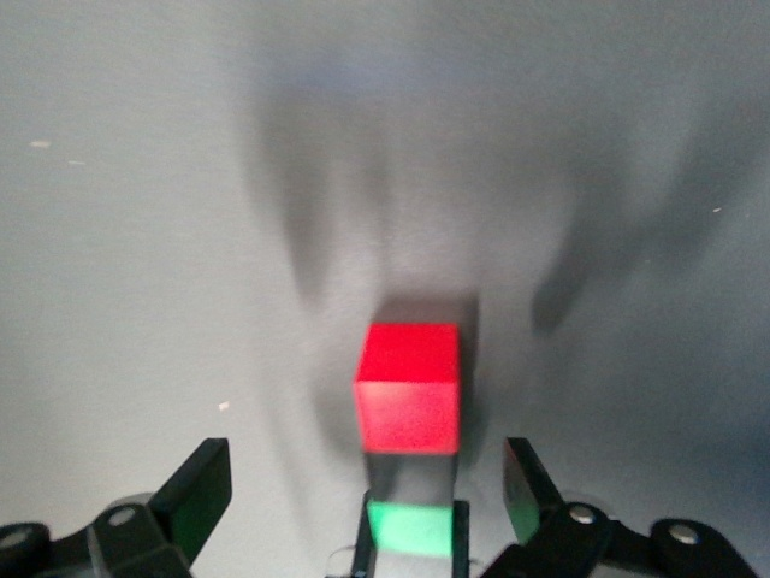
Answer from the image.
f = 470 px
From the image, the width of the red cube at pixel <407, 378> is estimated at 3.3 cm.
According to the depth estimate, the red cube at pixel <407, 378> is 14.8 cm from the camera.
